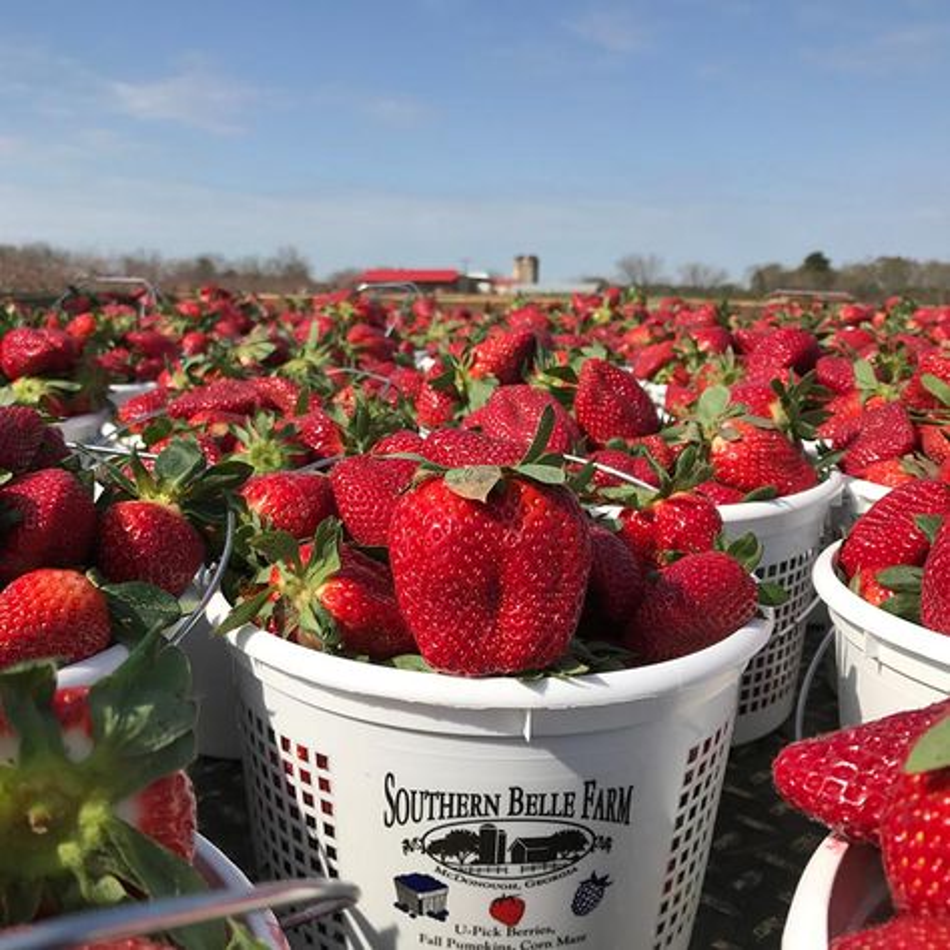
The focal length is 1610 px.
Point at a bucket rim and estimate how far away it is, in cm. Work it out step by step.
Pixel: (502, 686)
Opposite edges: (229, 642), (738, 674)
Apparent size = sqrt((738 - 229)^2 + (674 - 642)^2) = 510 px
Real size: about 19.5 cm
Depth = focal length * real size / apparent size = 1610 * 19.5 / 510 = 61.6 cm
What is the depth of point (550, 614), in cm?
60.4
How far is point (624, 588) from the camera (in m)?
0.683
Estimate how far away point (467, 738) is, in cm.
61.4
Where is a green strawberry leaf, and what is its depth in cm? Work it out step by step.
Pixel: (139, 610)
Opposite edges: (109, 606), (181, 614)
Apparent size = sqrt((181 - 109)^2 + (614 - 606)^2) = 72 px
Real size: about 3.0 cm
Depth = focal length * real size / apparent size = 1610 * 3.0 / 72 = 67.1 cm
